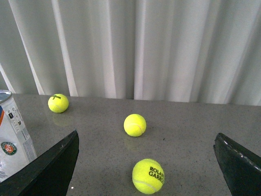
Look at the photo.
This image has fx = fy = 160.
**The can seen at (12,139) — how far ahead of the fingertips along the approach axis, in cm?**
13

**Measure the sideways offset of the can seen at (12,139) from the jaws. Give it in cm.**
left: 21

